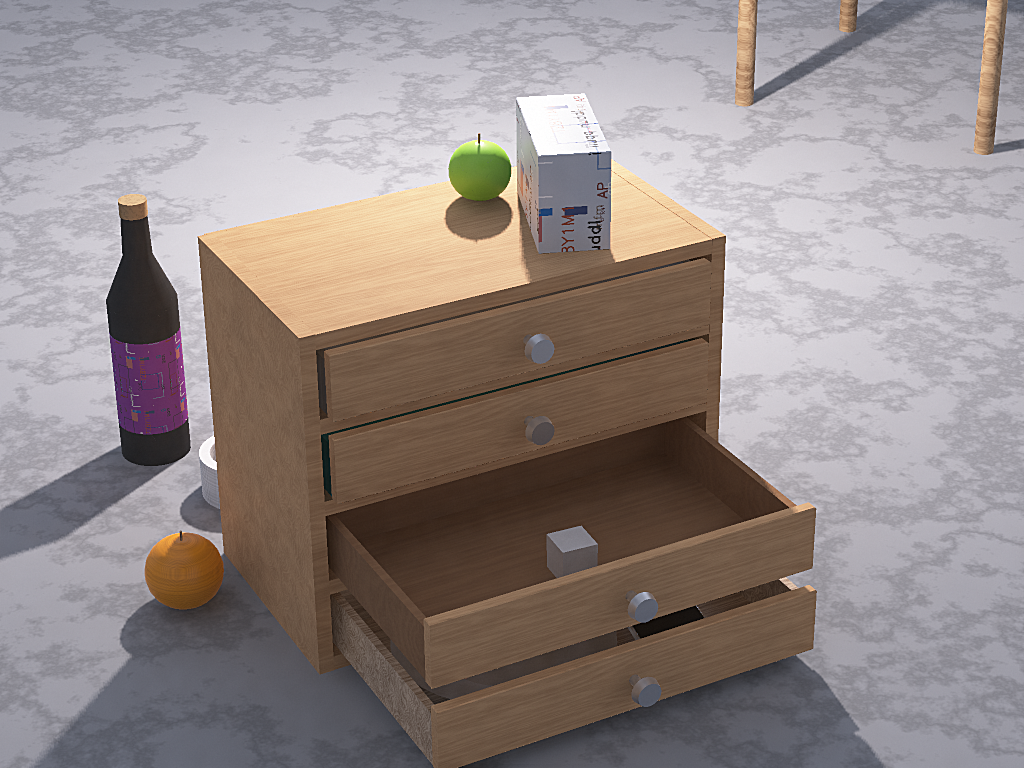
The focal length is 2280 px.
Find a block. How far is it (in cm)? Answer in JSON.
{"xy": [571, 551], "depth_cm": 207.6}
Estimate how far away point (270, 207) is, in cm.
310.8
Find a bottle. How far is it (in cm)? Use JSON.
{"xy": [146, 348], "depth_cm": 242.5}
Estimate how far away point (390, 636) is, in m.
2.020
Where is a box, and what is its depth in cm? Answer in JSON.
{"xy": [563, 173], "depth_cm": 209.0}
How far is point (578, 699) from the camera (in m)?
2.027
